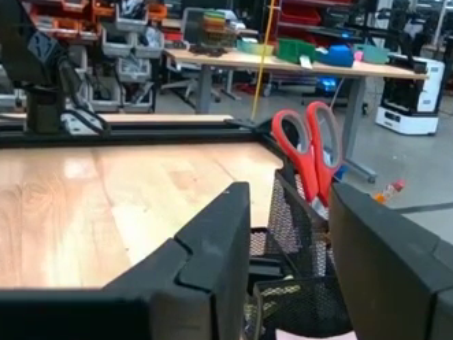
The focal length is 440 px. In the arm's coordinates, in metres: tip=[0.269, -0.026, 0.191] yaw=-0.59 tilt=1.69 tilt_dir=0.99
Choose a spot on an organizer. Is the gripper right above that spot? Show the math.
Organizer: at (297, 266)
Spot straight below the gripper: below the picture
Error right in the picture ≈ 0.052 m
Error up in the picture ≈ 0.251 m
Picture right, in the arm's axes = (cos(yaw), sin(yaw)) = (cos(-0.59), sin(-0.59)) = (0.831, -0.556)
Picture up, in the arm's axes = (-sin(yaw), cos(yaw)) = (0.556, 0.831)
Move = error right · picture right + error up · picture up = 0.052 · (0.831, -0.556) + 0.251 · (0.556, 0.831) = (0.183, 0.180) m
Goal = tip + move = (0.269, -0.026) + (0.183, 0.180) = (0.452, 0.154) m
Distance to move = √(0.183² + 0.180²) = 0.257 m
Lined up (within 0.02 m)? 0.257 ≥ 0.02, so no
